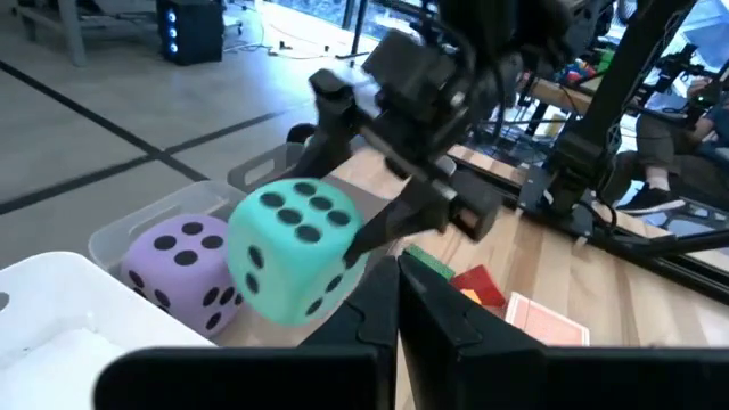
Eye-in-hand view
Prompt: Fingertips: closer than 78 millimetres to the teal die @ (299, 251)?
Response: no

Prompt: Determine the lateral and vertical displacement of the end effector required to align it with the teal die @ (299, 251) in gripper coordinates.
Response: left 52 millimetres; down 47 millimetres

